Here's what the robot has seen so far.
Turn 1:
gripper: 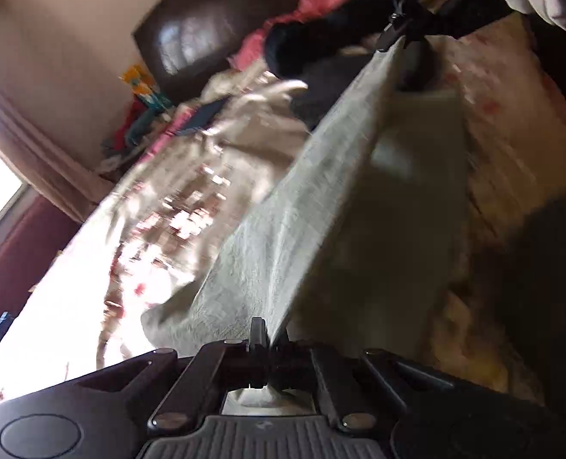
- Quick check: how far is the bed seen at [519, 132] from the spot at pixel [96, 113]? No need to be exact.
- About 2.4 m
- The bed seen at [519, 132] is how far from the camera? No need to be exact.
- About 0.2 m
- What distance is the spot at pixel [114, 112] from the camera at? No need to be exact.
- About 2.0 m
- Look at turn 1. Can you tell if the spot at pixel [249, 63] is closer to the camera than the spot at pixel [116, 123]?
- Yep
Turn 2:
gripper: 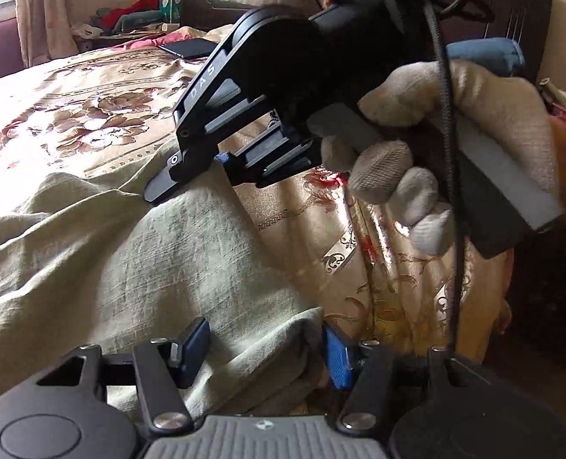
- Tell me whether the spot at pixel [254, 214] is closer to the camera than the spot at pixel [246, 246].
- Nope
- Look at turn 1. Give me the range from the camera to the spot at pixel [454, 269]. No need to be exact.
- About 0.2 m
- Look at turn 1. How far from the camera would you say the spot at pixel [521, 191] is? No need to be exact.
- About 0.2 m
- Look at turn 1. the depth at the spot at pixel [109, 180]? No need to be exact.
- About 1.9 m
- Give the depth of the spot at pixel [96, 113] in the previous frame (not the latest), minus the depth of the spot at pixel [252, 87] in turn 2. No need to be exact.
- 1.8 m
